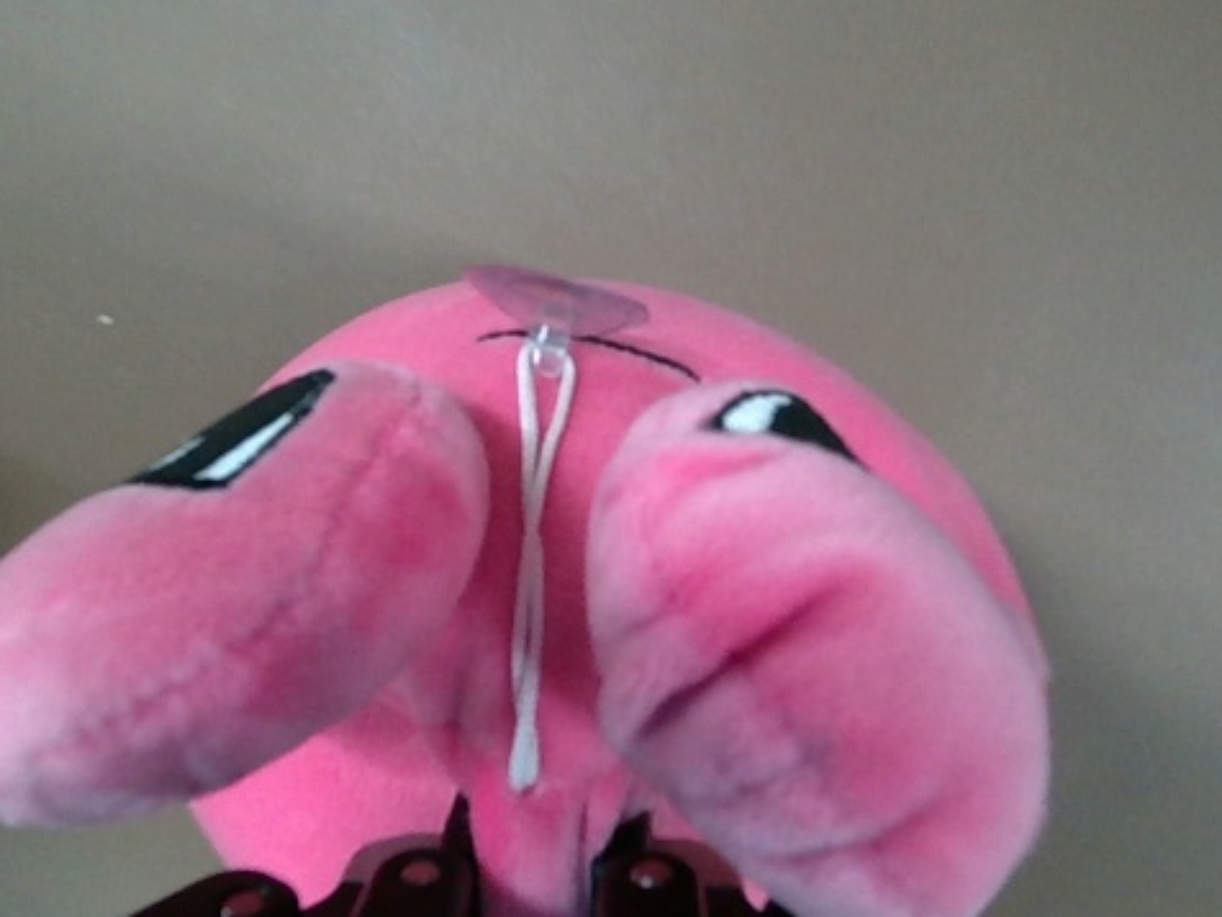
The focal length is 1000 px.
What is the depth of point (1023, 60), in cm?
25.0
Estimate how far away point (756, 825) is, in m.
0.095
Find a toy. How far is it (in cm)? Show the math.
Location: (653, 597)
Opposite edges: (156, 463), (1008, 873)
Apparent size = sqrt((1008 - 156)^2 + (873 - 463)^2) = 946 px
Physical size: about 10.3 cm
Depth = focal length * physical size / apparent size = 1000 * 10.3 / 946 = 10.9 cm
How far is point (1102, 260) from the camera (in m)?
0.253
